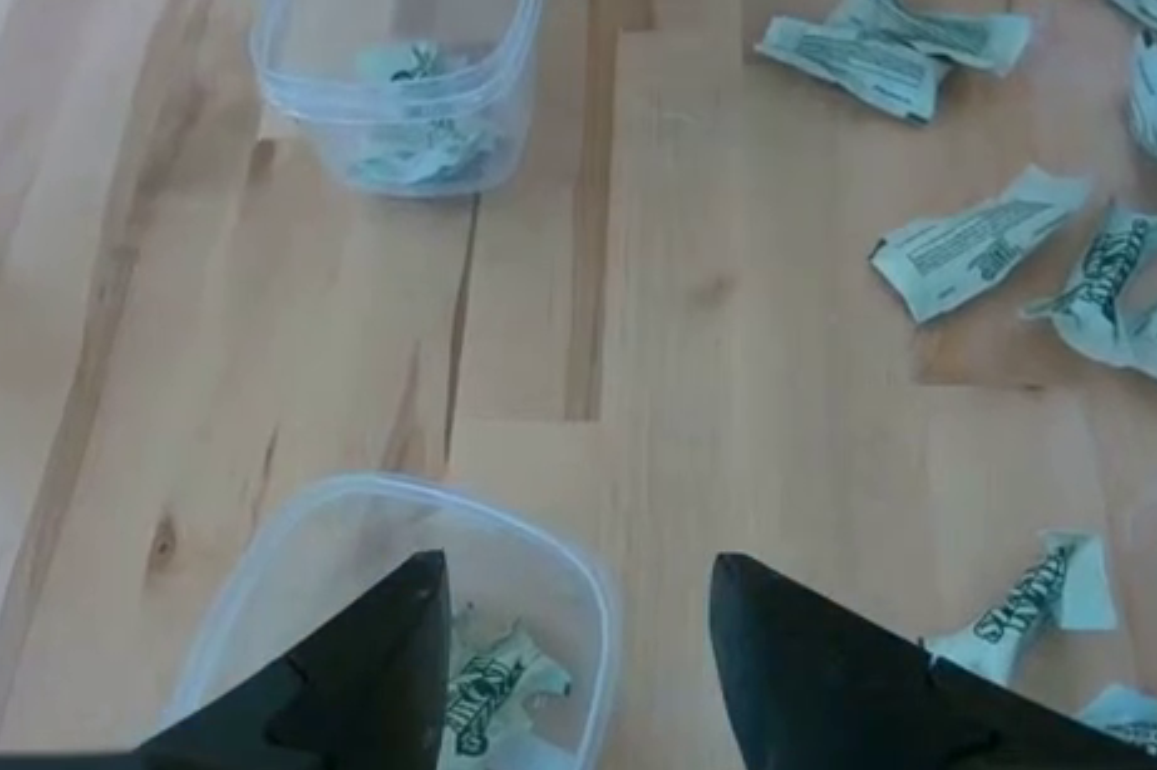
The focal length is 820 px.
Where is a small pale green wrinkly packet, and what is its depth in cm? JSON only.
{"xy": [944, 259], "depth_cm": 23.3}
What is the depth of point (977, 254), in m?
0.231
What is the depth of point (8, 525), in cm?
25.0
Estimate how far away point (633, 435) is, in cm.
23.3
